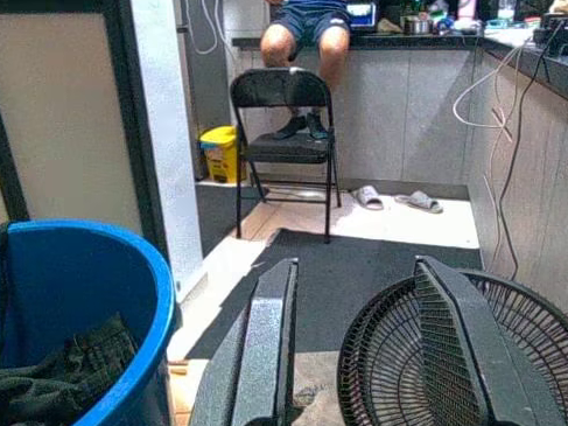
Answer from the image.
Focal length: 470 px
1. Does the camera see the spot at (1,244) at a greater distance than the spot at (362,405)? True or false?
false
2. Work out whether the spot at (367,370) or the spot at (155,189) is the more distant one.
spot at (155,189)
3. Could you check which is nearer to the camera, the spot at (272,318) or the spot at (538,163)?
spot at (272,318)
